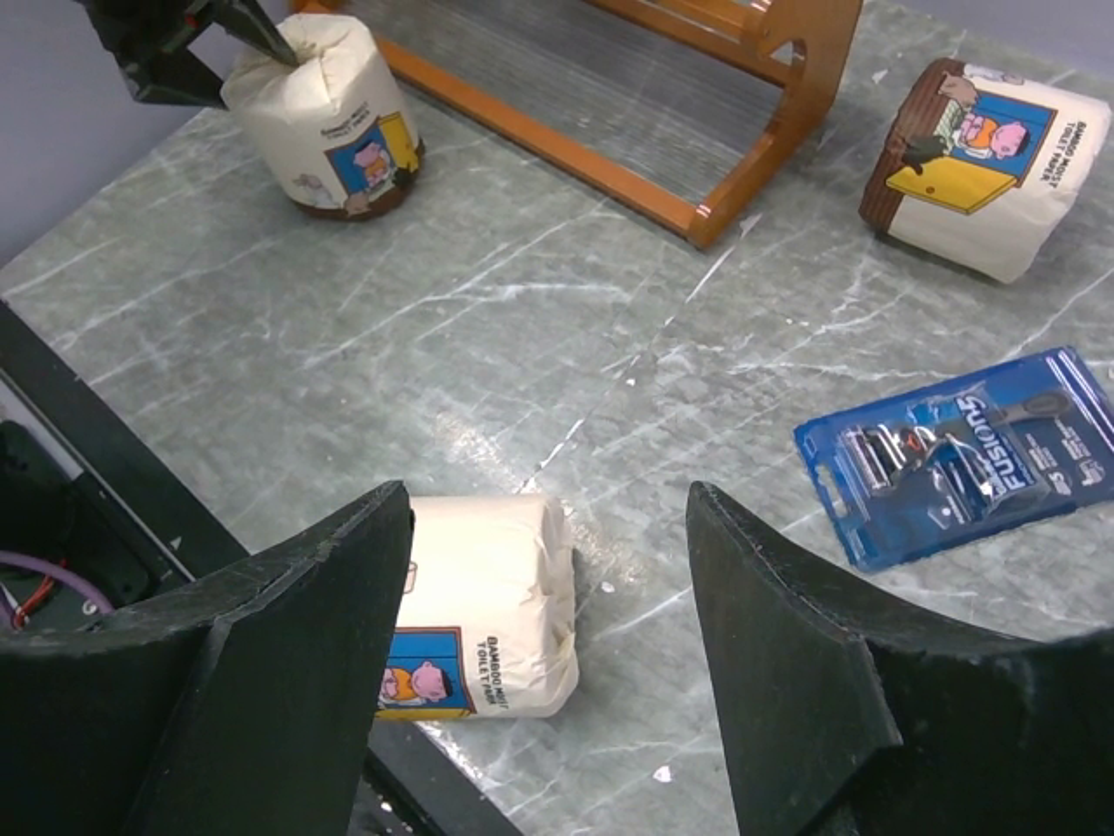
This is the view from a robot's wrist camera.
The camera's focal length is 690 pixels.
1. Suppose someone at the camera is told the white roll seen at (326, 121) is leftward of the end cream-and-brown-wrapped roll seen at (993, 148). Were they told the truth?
yes
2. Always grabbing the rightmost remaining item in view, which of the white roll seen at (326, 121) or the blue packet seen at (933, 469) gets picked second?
the white roll
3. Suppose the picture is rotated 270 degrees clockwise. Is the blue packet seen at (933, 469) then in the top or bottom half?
top
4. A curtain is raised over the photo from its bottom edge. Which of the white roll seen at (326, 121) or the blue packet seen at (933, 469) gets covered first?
the blue packet
